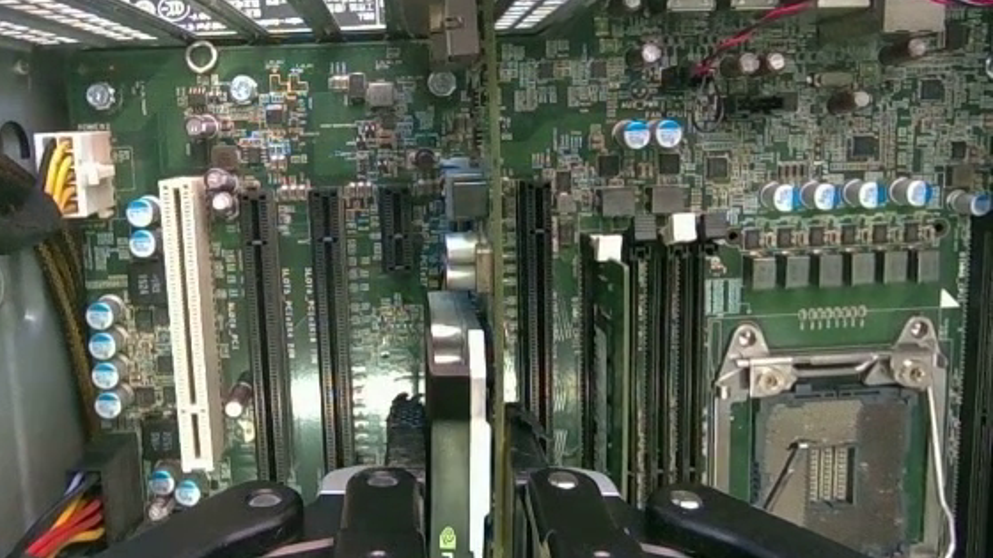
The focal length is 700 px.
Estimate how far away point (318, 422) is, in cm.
21.6
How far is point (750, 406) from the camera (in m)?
0.22
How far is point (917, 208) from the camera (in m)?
0.22
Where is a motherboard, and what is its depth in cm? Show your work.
Location: (731, 259)
Edges: (86, 266), (965, 298)
Size in the image = sqrt((965 - 86)^2 + (298 - 266)^2) = 880 px
Real size ≈ 27.4 cm
Distance from the camera = focal length * real size / size in the image = 700 * 27.4 / 880 = 21.8 cm
